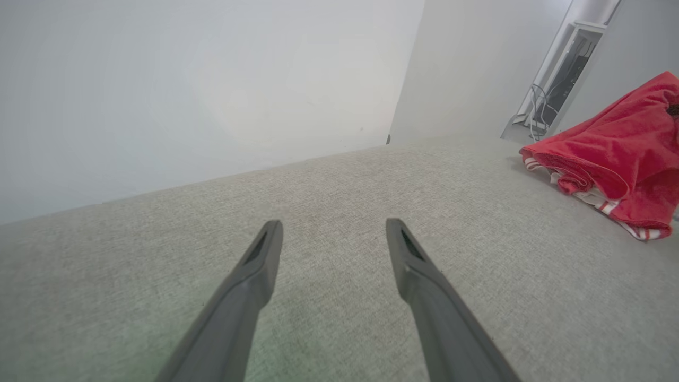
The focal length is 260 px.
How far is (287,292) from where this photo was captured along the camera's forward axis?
153 mm

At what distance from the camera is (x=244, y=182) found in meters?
0.25

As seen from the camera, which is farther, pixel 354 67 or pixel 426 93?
pixel 426 93

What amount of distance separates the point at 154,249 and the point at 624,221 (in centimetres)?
42.6

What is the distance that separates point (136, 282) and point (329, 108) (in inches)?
16.00

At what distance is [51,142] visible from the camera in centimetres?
27.3

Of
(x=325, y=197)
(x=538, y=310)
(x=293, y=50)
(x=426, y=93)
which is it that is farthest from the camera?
(x=426, y=93)

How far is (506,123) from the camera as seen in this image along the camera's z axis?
118.9 cm

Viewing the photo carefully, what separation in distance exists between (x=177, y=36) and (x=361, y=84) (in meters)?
0.32

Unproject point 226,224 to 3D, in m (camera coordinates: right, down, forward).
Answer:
(-0.083, 0.031, 0.195)

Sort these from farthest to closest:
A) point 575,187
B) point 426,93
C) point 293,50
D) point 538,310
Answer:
point 426,93
point 293,50
point 575,187
point 538,310

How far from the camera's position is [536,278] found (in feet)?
0.58

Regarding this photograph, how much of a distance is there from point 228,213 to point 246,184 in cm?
4.3

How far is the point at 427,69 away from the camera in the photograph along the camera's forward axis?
28.00 inches

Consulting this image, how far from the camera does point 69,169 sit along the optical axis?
0.29m

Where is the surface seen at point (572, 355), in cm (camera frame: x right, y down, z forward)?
(13.2, 9.6, 13.8)

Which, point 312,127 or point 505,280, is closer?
point 505,280

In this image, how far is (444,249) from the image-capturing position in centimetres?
19.0

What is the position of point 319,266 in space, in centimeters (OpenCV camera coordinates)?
(-1.2, 5.4, 17.0)

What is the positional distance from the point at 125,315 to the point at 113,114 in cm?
26.8

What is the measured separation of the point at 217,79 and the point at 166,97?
6.7 centimetres

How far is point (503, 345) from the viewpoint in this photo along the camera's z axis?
0.14 meters

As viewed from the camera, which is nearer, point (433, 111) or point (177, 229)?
point (177, 229)
